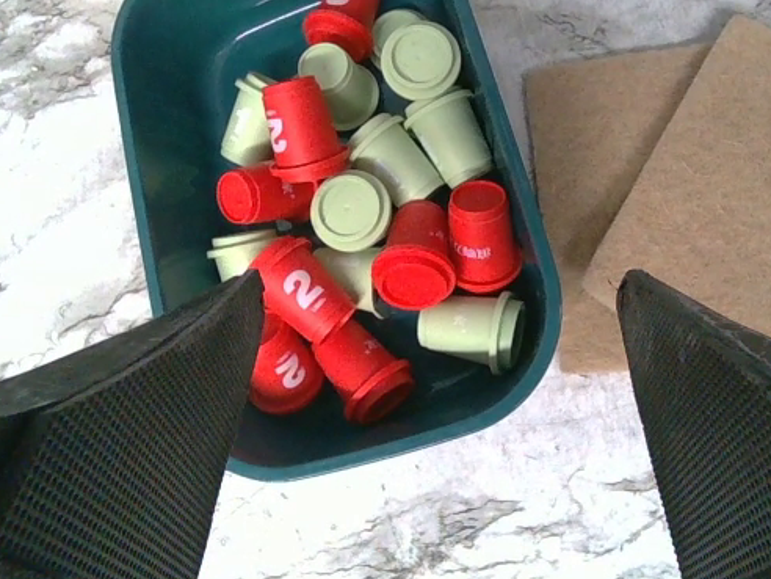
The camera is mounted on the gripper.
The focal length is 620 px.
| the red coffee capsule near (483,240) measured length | 1.9 inches |
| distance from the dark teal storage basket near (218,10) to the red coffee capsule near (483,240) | 7.4 inches |
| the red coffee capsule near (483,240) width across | 1.1 inches |
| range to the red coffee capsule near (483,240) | 10.2 inches |
